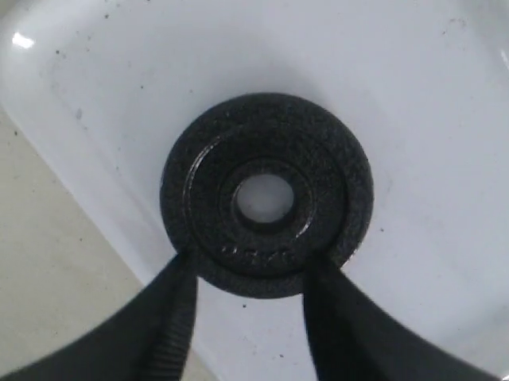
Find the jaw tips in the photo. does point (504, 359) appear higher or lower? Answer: lower
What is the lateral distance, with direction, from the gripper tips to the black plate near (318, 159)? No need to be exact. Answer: right 1 inch
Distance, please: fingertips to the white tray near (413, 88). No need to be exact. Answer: 4 inches
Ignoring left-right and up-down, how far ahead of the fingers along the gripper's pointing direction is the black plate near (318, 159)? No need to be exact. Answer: 2 inches
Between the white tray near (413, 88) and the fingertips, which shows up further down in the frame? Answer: the fingertips
